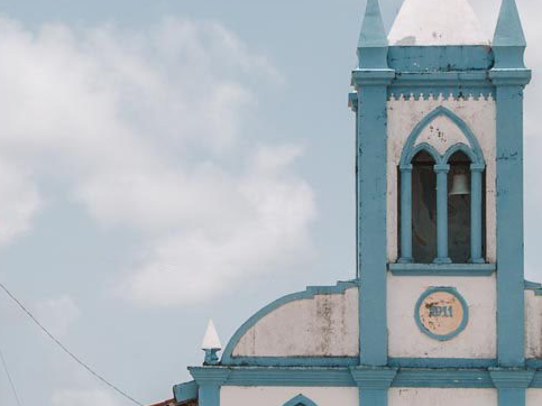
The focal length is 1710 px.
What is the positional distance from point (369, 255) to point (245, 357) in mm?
2523

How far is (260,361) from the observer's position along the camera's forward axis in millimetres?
26356

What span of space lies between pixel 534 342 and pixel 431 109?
4.02 metres

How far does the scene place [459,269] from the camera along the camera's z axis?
87.7 feet

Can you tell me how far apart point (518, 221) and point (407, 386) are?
10.3 ft

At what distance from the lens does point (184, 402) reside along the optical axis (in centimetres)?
2711

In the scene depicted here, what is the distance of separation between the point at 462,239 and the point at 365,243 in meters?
1.71

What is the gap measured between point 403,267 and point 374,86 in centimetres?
289

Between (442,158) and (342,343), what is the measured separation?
3.35 metres

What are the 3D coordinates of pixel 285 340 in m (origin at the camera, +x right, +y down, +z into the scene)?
(0.23, 2.14, 26.50)

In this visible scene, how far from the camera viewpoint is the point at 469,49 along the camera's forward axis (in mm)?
27301

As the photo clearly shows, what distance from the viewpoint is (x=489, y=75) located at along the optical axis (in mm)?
27030

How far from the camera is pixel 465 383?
26.3 metres

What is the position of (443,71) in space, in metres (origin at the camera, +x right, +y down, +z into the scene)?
(2.73, -2.08, 27.20)

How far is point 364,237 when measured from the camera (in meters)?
26.8

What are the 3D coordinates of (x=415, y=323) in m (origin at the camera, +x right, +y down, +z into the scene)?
(2.26, 1.88, 26.64)

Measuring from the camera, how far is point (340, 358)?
86.6 ft

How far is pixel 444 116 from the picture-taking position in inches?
1070
